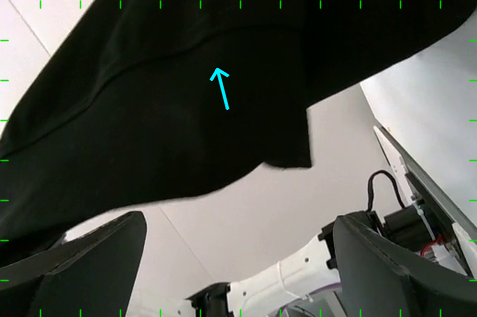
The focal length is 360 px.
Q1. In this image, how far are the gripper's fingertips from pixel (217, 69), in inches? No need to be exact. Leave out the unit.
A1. 3

